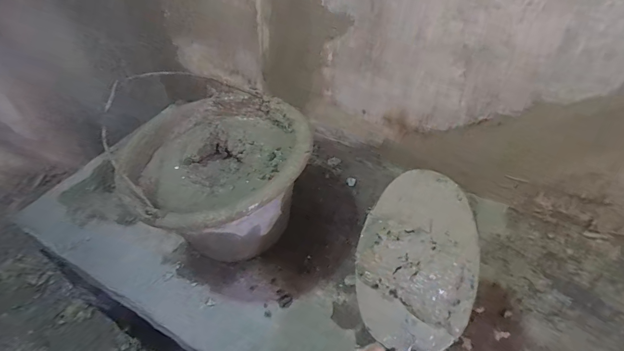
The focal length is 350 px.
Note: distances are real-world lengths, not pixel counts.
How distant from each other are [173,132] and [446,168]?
433mm

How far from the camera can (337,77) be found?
591 millimetres

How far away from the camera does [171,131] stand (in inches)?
20.83

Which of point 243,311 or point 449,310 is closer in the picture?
point 449,310

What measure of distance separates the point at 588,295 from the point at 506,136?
0.742 feet

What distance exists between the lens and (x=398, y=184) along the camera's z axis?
34.7cm

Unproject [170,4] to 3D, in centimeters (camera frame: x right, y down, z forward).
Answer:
(-27.7, -33.5, 68.5)

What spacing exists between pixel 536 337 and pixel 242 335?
356 millimetres

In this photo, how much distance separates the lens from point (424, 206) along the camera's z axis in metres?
0.34

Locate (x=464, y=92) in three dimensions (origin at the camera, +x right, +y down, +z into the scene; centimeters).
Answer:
(21.2, -11.6, 48.7)

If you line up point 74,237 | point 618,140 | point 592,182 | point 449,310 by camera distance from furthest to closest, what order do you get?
point 74,237, point 592,182, point 618,140, point 449,310

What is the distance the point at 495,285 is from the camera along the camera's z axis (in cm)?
46.1

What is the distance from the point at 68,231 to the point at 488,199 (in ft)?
2.37

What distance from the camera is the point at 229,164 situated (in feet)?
1.69

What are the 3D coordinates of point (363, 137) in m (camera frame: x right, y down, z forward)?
(0.091, -0.068, 0.623)

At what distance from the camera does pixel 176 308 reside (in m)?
0.48

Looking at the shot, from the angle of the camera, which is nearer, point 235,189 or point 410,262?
point 410,262

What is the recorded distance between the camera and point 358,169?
635 millimetres

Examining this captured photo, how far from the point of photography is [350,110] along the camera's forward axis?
0.62 meters

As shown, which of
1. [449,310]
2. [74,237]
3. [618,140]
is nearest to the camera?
[449,310]

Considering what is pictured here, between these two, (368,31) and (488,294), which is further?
(368,31)

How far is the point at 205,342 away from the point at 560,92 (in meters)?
0.54

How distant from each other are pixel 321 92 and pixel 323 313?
375 mm
